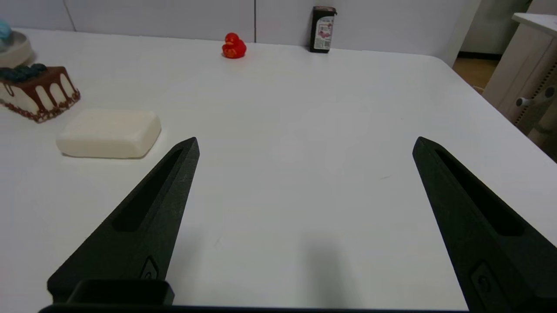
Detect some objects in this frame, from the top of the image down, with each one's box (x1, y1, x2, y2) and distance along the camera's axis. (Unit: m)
1. white bowl: [0, 31, 32, 68], 0.418 m
2. red rubber duck: [222, 33, 247, 59], 0.497 m
3. chocolate drip cake: [0, 63, 81, 123], 0.313 m
4. white soap bar: [56, 109, 161, 158], 0.274 m

